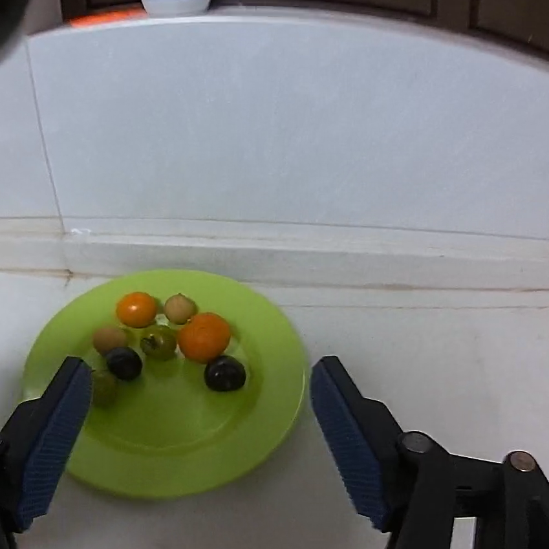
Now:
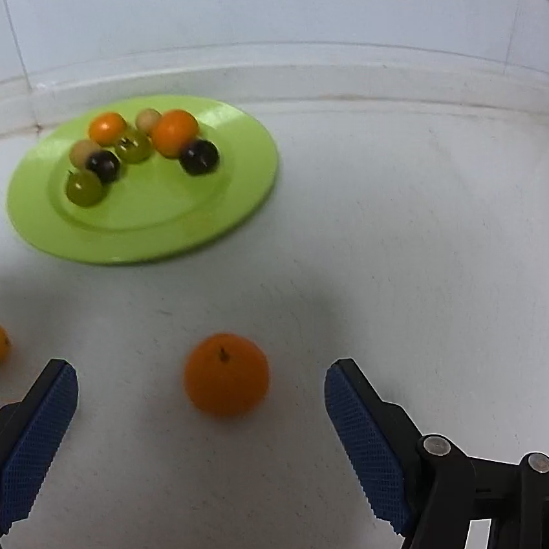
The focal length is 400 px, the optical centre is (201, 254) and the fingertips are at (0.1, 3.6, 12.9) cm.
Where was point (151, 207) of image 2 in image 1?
[169, 424]
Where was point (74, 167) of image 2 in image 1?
[96, 354]
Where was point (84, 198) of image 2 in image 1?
[101, 398]
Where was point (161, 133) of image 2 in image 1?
[189, 341]
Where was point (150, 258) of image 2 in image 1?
[161, 496]
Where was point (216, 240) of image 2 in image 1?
[232, 484]
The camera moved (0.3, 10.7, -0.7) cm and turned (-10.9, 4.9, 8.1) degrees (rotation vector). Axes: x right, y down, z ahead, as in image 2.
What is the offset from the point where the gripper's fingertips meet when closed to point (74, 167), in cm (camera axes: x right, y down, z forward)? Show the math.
In image 1: (96, 354)
Lens distortion: too large to triangulate
Depth by eye ≈ 32.5 cm
Right of the camera ≈ -10.8 cm
Down from the camera ≈ -7.5 cm
From the fingertips = (right, down, depth) - fingertips = (-10.8, -7.5, 32.5) - (0.1, 3.6, 12.9) = (-10.9, -11.1, 19.6) cm
Is that point where the fingertips would close? no
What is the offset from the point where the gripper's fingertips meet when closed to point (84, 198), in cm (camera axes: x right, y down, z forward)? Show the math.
In image 1: (101, 398)
Lens distortion: too large to triangulate
Depth by eye ≈ 28.7 cm
Right of the camera ≈ -8.7 cm
Down from the camera ≈ -4.2 cm
From the fingertips = (right, down, depth) - fingertips = (-8.7, -4.2, 28.7) - (0.1, 3.6, 12.9) = (-8.8, -7.8, 15.8) cm
Is that point where the fingertips would close? no
